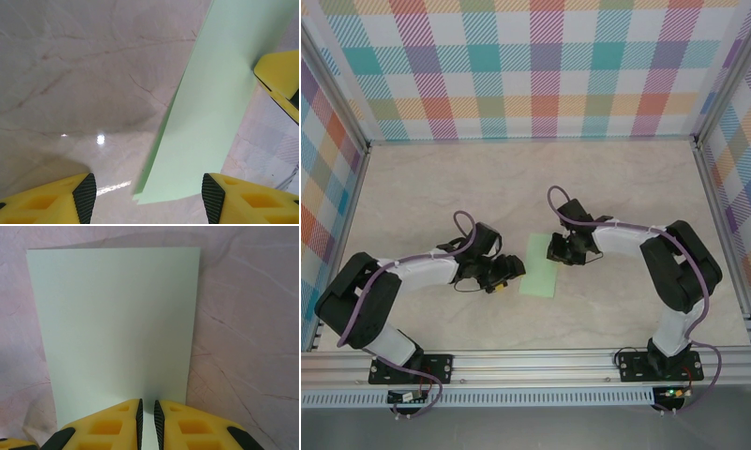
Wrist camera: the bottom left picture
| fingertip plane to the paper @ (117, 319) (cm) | 1.3 |
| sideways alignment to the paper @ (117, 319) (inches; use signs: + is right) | -0.6 |
